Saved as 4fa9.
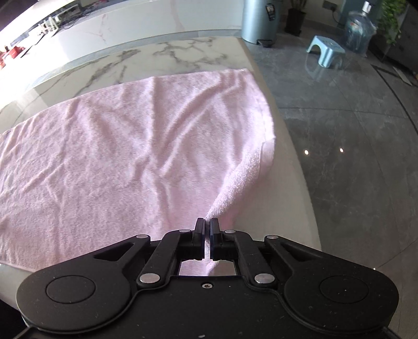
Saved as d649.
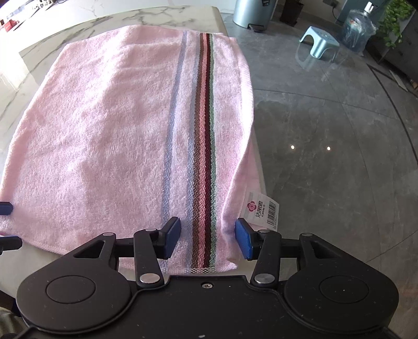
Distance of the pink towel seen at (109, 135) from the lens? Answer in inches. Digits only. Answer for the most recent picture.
6.8
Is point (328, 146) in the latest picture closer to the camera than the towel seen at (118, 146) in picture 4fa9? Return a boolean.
false
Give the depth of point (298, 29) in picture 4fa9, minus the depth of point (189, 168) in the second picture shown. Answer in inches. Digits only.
36.4
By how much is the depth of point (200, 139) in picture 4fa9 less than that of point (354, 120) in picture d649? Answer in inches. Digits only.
21.1
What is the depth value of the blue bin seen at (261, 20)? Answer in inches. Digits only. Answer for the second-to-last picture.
33.6
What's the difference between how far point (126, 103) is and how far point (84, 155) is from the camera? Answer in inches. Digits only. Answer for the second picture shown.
1.0
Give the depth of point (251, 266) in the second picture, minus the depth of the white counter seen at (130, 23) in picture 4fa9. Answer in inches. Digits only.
-31.5
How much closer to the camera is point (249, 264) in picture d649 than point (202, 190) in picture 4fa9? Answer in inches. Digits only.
4.1
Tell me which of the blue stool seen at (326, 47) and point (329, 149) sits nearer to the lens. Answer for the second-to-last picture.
point (329, 149)
